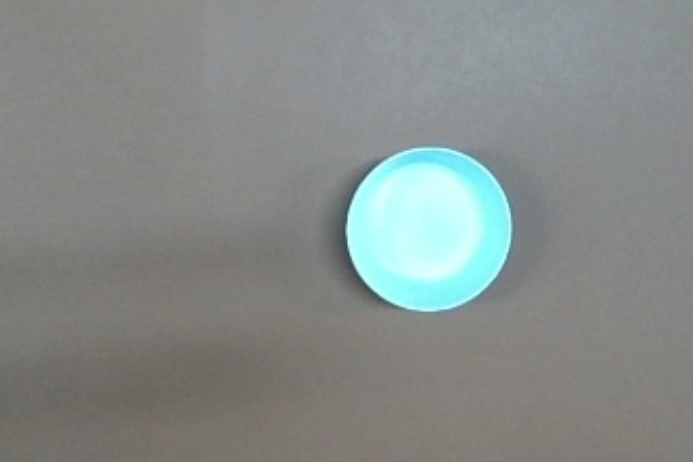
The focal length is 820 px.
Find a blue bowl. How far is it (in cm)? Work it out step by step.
Pixel: (431, 223)
Endpoints: (346, 229), (511, 229)
Size in pixels = 511 - 346 = 165 px
Real size ~ 12.4 cm
Distance = focal length * real size / size in pixels = 820 * 12.4 / 165 = 61.6 cm
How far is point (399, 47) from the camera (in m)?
0.625
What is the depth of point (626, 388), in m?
0.655
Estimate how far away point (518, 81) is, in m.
0.626
